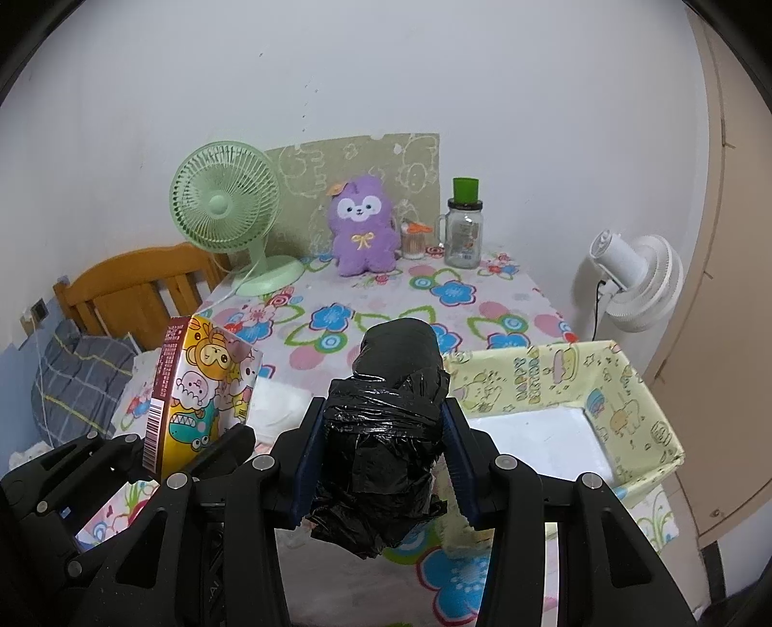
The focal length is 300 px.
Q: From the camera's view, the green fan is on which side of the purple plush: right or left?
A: left
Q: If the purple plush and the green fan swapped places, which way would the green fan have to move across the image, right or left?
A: right
